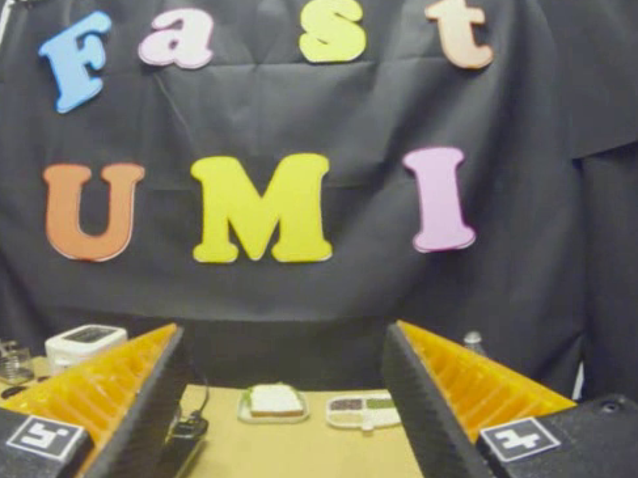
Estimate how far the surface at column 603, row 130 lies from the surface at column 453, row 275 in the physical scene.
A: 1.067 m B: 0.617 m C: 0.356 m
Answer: B
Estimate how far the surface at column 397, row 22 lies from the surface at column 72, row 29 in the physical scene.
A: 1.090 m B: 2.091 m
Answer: A
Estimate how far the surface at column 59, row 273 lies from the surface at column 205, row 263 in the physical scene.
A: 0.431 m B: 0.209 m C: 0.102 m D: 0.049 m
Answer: A
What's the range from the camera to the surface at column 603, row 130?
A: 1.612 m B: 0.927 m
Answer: B
